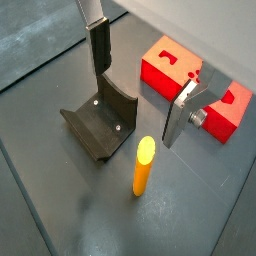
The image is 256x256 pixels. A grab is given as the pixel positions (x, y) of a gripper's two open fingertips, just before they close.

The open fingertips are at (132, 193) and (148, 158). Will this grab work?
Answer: No

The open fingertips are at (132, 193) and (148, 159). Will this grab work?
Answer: No

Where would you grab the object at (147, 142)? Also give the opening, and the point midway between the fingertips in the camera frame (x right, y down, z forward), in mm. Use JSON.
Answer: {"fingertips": [[129, 157], [158, 168]], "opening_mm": 44, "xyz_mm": [28, 39, 232]}

